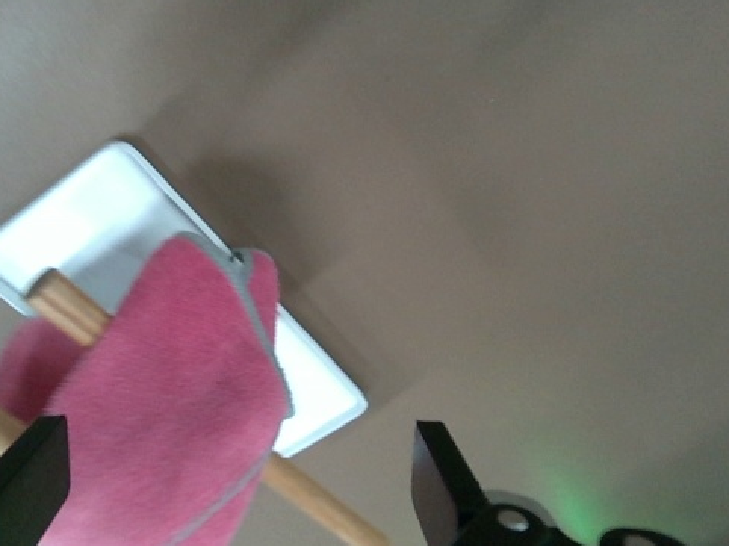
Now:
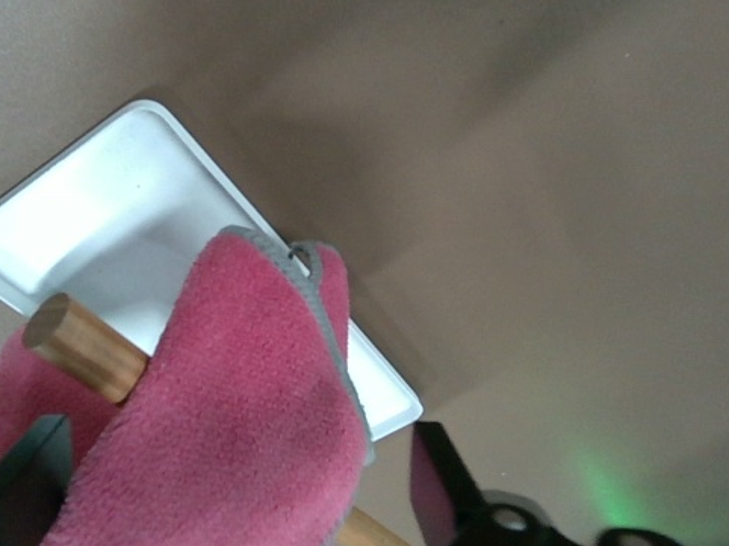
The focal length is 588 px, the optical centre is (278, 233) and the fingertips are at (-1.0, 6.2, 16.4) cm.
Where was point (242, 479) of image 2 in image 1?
[180, 408]
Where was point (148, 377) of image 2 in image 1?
[109, 326]
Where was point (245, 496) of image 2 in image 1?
[183, 421]
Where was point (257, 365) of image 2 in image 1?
[192, 325]
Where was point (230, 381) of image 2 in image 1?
[171, 335]
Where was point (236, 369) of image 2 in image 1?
[176, 327]
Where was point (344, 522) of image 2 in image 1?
[266, 458]
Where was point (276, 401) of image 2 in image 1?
[206, 352]
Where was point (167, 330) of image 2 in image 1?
[124, 297]
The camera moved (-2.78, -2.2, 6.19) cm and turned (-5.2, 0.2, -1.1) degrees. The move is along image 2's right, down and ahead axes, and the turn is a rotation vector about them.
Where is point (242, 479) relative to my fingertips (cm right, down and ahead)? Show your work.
In image 1: (180, 408)
Lens distortion: small
Without the rotation = (180, 408) rotated by (5.2, -0.2, 1.1) degrees = (177, 349)
Shift in y = 349 − 479 = -130 px
Pixels from centre = 349 − 233 = 116 px
Depth = (focal length × move down − pixels from centre × move ahead) / shift = (588 × (-2.2) − 116 × 6.19) / (-130) = (-1293.6 − 718.04) / (-130) = -2011.64 / (-130) = 15.5 cm
Right of the camera = (x − centre x) × depth / focal length = (242 − 278) × 15.5 / 588 = -0.9 cm
Down from the camera = (y − centre y) × depth / focal length = (479 − 233) × 15.5 / 588 = 6.5 cm
From the fingertips = (right, down, depth) − fingertips = (-0.9, 6.5, 15.5) − (-1.0, 6.2, 16.4) = (0.1, 0.3, -0.9) cm
Between the fingers? yes
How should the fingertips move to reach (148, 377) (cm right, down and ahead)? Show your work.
In image 1: (109, 326)
Lens distortion: small
Without the rotation = (109, 326) rotated by (5.2, -0.2, 1.1) degrees = (107, 269)
Shift in y = 269 − 377 = -108 px
Pixels from centre = 269 − 233 = 36 px
Depth = (focal length × move down − pixels from centre × move ahead) / shift = (588 × (-2.2) − 36 × 6.19) / (-108) = (-1293.6 − 222.84) / (-108) = -1516.44 / (-108) = 14.0 cm
Right of the camera = (x − centre x) × depth / focal length = (148 − 278) × 14.0 / 588 = -3.1 cm
Down from the camera = (y − centre y) × depth / focal length = (377 − 233) × 14.0 / 588 = 3.4 cm
From the fingertips = (right, down, depth) − fingertips = (-3.1, 3.4, 14.0) − (-1.0, 6.2, 16.4) = (-2.1, -2.8, -2.4) cm
Between the fingers? no
